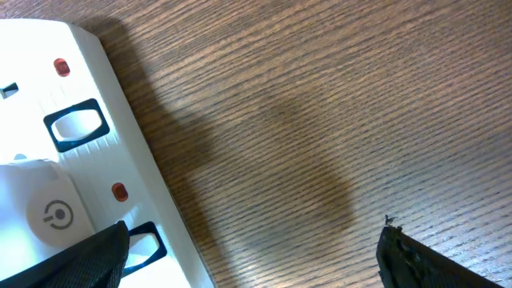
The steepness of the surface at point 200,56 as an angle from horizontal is 0°.
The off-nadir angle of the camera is 8°.
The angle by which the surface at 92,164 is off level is 18°.
